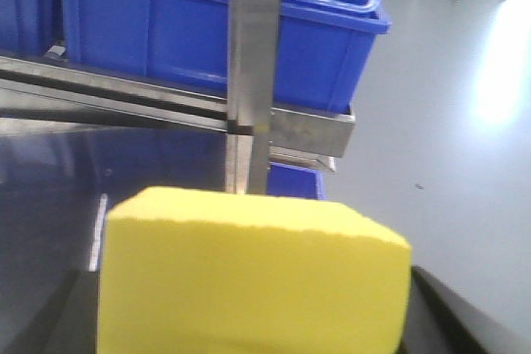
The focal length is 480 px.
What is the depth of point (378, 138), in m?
2.468
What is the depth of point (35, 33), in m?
0.732
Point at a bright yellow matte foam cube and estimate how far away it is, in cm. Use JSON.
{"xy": [249, 304], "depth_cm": 7.9}
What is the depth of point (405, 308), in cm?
8.3
